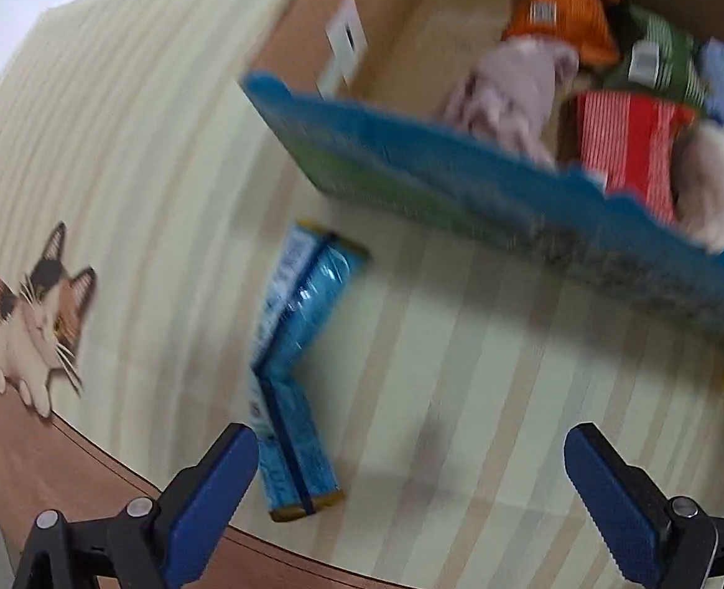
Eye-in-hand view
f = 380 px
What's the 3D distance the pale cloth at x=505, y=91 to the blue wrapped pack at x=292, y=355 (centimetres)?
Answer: About 18.0 cm.
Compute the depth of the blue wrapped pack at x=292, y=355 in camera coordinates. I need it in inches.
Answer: About 8.1 in.
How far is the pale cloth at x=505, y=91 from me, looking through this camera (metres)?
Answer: About 0.165 m.
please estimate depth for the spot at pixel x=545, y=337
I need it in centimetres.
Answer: About 19.6 cm.
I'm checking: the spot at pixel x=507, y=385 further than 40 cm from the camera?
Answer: No.
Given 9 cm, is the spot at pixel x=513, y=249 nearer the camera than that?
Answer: No.
